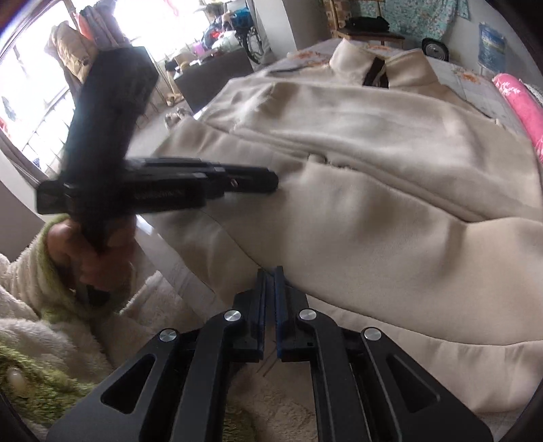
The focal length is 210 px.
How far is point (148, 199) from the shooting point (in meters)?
0.089

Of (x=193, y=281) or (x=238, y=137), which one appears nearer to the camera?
(x=193, y=281)

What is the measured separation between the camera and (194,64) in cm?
111.2

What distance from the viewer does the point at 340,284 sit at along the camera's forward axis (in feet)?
0.382

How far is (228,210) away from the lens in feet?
0.516

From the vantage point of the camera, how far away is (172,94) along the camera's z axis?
1.892 metres

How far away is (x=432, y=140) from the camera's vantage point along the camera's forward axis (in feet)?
0.474

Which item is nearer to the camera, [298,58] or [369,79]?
[369,79]

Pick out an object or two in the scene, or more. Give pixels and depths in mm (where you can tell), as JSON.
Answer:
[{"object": "fuzzy sleeve", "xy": [28, 280]}, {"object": "jacket", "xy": [373, 169], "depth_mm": 142}]

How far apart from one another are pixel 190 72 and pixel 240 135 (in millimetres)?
1403

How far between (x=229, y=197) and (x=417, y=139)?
186 mm

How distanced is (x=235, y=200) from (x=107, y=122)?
0.110 m

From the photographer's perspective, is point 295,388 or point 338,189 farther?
point 338,189

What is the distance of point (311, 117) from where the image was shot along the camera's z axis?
0.689ft

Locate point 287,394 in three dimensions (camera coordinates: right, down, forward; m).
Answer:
(0.012, 0.107, 0.100)

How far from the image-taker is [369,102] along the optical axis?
7.78 inches

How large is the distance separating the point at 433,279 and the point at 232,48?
169.0 cm

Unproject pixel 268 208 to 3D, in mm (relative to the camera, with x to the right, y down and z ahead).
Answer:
(0, -12, 154)
